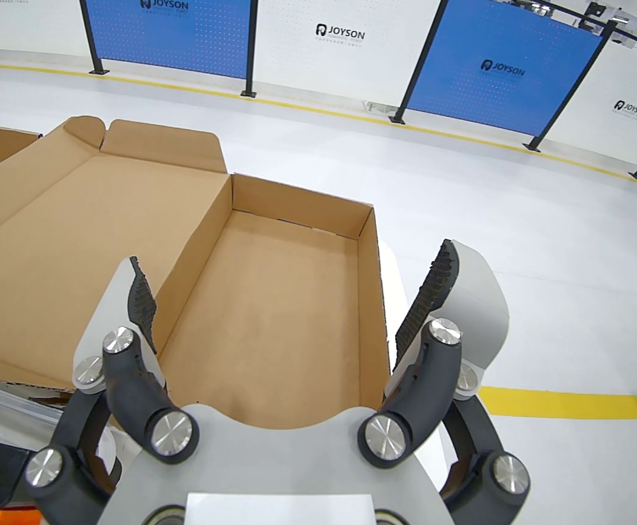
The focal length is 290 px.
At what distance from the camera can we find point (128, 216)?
0.31 meters

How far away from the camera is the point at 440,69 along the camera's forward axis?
194.0cm

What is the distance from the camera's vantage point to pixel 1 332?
0.20 m

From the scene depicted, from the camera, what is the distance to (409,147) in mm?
2020

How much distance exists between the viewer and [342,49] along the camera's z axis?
1.86m

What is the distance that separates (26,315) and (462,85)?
8.383 feet

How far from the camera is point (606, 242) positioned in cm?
175.6

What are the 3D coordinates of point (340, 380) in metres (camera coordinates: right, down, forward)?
(0.019, 0.119, 0.304)

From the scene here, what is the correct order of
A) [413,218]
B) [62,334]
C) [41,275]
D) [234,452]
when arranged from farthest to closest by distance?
1. [413,218]
2. [41,275]
3. [62,334]
4. [234,452]

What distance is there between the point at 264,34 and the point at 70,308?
88.34 inches

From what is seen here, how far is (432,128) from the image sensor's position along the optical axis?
2.32m

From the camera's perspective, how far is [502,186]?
1929 millimetres

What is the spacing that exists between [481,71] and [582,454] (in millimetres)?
2189

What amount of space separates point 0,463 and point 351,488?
0.24 m

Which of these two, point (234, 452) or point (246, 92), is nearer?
point (234, 452)

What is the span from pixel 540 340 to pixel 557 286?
386 millimetres

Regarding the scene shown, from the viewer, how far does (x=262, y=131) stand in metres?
1.79

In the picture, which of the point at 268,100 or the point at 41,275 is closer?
the point at 41,275

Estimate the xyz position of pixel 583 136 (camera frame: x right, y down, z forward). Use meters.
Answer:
(2.245, -1.051, 2.417)

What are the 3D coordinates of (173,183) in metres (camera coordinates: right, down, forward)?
(-0.191, -0.100, 0.358)

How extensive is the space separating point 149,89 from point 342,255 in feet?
7.67

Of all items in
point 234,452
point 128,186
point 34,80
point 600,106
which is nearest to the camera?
point 234,452
